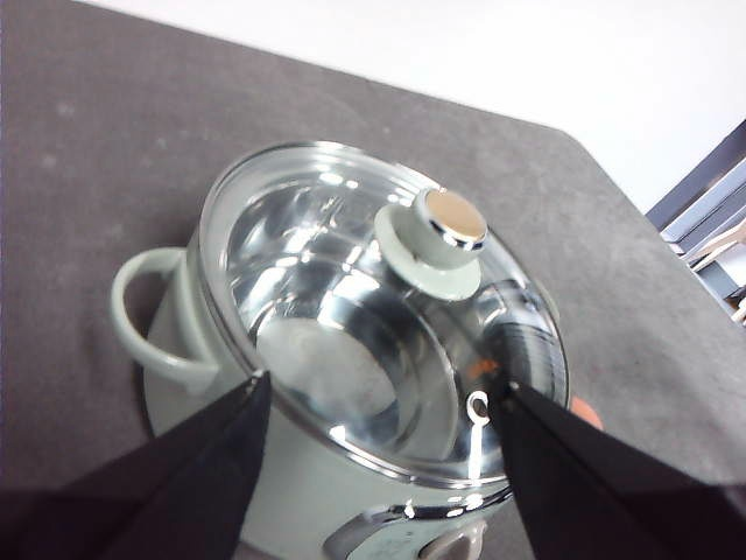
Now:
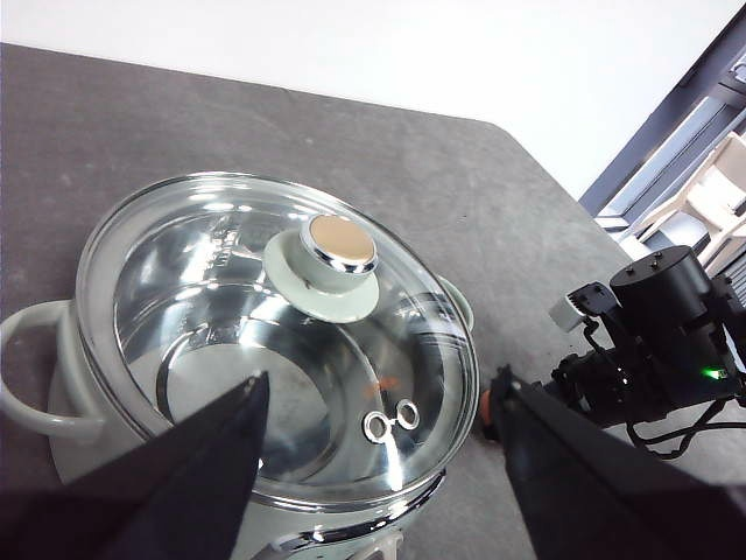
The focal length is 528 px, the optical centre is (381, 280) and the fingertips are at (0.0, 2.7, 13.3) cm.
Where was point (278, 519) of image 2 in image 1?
[373, 486]
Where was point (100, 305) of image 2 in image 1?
[218, 253]
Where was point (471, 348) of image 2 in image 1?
[560, 342]
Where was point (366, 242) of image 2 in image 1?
[478, 220]
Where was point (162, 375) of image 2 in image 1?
[252, 337]
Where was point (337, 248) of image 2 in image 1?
[451, 221]
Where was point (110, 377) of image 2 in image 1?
[229, 322]
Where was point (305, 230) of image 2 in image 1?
[421, 201]
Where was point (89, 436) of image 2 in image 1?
[200, 383]
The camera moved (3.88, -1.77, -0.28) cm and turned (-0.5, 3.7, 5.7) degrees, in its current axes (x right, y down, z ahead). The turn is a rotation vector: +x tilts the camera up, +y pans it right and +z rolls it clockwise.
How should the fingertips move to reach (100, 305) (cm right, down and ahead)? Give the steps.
Match in image 1: (218, 253)
Lens distortion: small
Without the rotation = (218, 253) rotated by (0.5, -3.7, -5.7) degrees = (178, 266)
Parallax in x = 178 − 100 = 78 px
Pixels from centre = 178 − 381 = -203 px
Depth = (focal length × move right − pixels from centre × move ahead) ÷ parallax = (528 × 3.88 − (-203) × (-0.28)) ÷ 78 = (2048.64 − 56.84) ÷ 78 = 1991.8 ÷ 78 = 25.5 cm
Right of the camera = (x − centre x) × depth ÷ focal length = (100 − 381) × 25.5 ÷ 528 = -13.6 cm
Down from the camera = (y − centre y) × depth ÷ focal length = (305 − 280) × 25.5 ÷ 528 = 1.2 cm
Offset = (right, down, depth) − fingertips = (-13.6, 1.2, 25.5) − (0.0, 2.7, 13.3) = (-13.6, -1.5, 12.2) cm
Between the fingers? no
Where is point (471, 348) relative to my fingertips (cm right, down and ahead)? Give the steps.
Match in image 1: (560, 342)
Lens distortion: small
Without the rotation = (560, 342) rotated by (0.5, -3.7, -5.7) degrees = (528, 320)
Parallax in x = 528 − 471 = 57 px
Pixels from centre = 528 − 381 = 147 px
Depth = (focal length × move right − pixels from centre × move ahead) ÷ parallax = (528 × 3.88 − 147 × (-0.28)) ÷ 57 = (2048.64 − (-41.16)) ÷ 57 = 2089.8 ÷ 57 = 36.7 cm
Right of the camera = (x − centre x) × depth ÷ focal length = (471 − 381) × 36.7 ÷ 528 = 6.3 cm
Down from the camera = (y − centre y) × depth ÷ focal length = (348 − 280) × 36.7 ÷ 528 = 4.7 cm
Offset = (right, down, depth) − fingertips = (6.3, 4.7, 36.7) − (0.0, 2.7, 13.3) = (6.3, 2.0, 23.4) cm
Between the fingers? no
